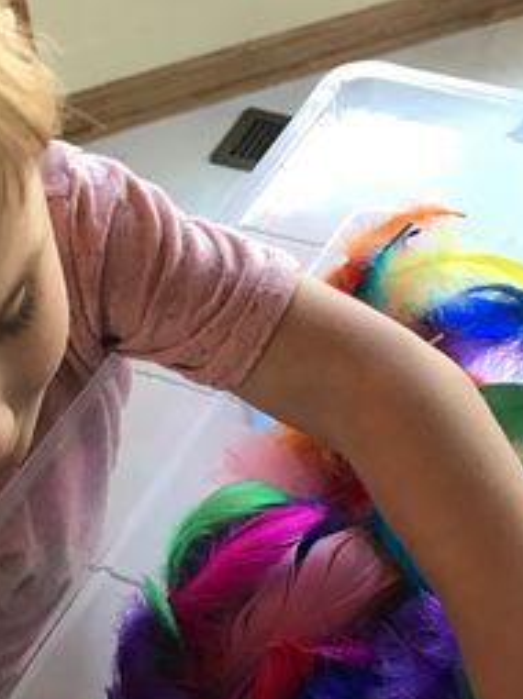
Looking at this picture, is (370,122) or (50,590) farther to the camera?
(370,122)

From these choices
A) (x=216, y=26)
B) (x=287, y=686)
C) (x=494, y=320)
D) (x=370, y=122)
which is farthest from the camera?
(x=216, y=26)

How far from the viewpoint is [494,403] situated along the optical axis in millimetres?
725

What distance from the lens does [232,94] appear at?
1687 mm

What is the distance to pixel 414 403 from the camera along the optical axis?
0.64 m

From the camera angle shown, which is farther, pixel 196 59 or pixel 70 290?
pixel 196 59

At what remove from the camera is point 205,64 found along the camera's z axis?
1668 millimetres

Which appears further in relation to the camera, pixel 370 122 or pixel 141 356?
pixel 370 122

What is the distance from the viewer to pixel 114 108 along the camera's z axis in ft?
5.45

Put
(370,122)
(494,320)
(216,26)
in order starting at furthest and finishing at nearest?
(216,26), (370,122), (494,320)

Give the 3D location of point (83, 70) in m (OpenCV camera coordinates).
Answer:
(-0.19, -0.29, 1.63)

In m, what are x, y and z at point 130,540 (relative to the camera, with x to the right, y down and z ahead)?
(-0.07, 0.10, 0.76)

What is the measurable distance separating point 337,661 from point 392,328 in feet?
0.49

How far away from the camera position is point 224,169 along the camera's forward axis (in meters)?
1.59

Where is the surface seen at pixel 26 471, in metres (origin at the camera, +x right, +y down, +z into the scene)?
(-0.11, 0.06, 0.68)

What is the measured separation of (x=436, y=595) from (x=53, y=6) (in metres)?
1.08

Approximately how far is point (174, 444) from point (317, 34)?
971 millimetres

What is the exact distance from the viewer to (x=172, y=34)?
5.37ft

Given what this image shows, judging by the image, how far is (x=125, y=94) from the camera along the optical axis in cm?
166

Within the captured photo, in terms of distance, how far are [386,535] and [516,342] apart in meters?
0.14

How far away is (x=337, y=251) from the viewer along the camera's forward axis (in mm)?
848

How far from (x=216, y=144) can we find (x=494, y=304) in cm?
90

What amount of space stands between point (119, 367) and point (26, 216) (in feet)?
0.70
